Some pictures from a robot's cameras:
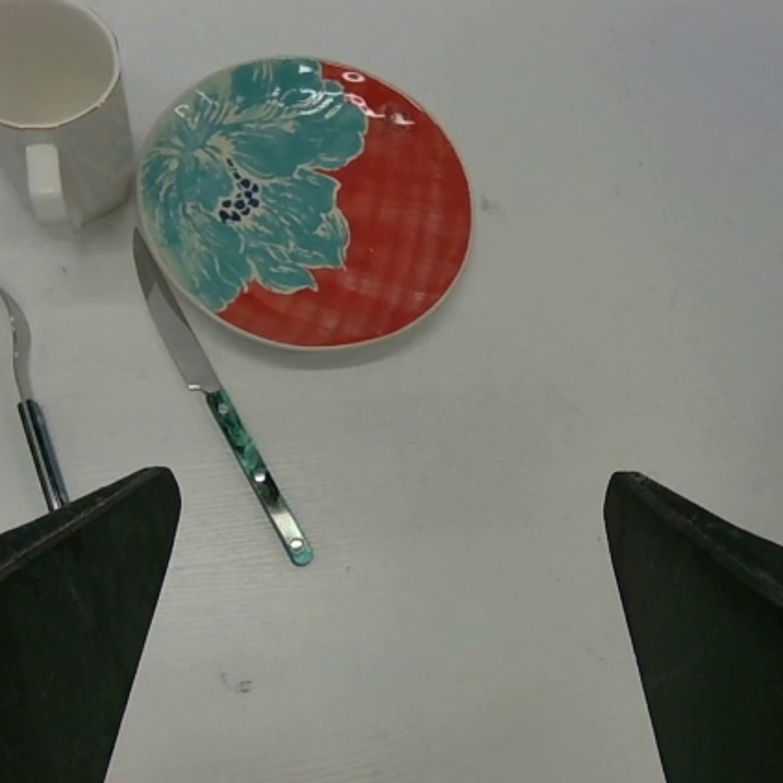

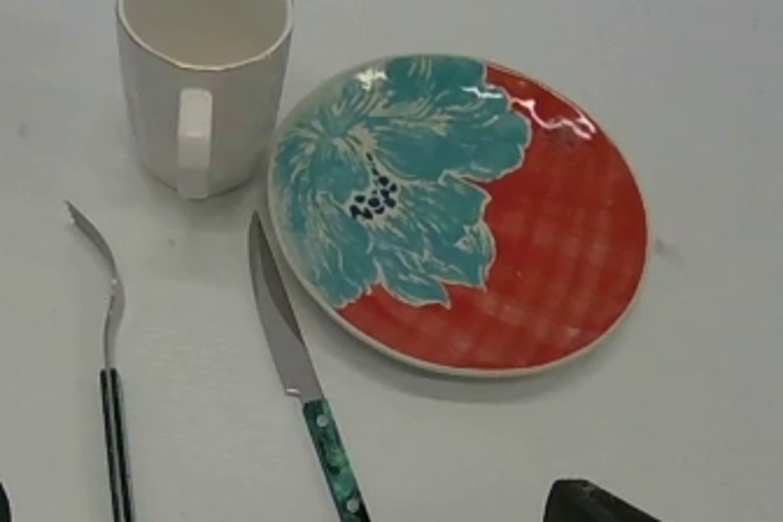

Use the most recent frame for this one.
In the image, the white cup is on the left.
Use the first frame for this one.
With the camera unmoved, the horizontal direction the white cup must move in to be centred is right.
